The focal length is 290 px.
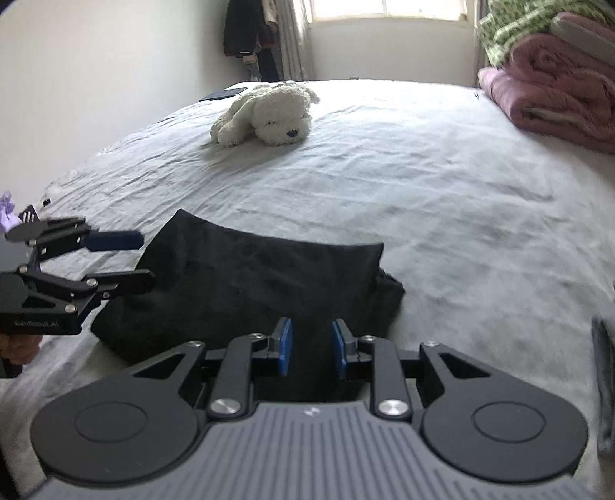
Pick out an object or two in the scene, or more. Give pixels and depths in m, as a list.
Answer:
- bed (442, 200): 0.320 m
- black garment (246, 281): 0.225 m

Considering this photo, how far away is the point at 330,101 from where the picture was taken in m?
0.845

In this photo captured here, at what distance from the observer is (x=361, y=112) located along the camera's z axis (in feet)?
2.238

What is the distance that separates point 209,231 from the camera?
275mm

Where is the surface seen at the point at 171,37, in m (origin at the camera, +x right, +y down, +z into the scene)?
(-1.061, -1.676, 1.517)

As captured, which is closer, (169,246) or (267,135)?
(169,246)

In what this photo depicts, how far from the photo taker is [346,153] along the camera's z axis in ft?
1.521

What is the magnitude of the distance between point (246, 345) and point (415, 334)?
0.143 metres

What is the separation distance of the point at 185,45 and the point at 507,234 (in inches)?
97.73

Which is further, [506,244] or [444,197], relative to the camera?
[444,197]

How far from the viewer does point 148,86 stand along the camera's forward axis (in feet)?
5.098

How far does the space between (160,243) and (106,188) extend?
0.453 meters

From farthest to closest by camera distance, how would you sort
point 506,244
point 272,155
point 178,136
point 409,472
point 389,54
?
point 389,54 > point 178,136 > point 272,155 > point 506,244 > point 409,472

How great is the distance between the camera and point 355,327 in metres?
0.168

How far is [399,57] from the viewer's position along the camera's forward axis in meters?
1.855

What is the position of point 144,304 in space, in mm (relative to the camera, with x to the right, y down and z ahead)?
(-146, 43, 219)

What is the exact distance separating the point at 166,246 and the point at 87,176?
0.744 meters

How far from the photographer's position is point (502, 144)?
0.457 m
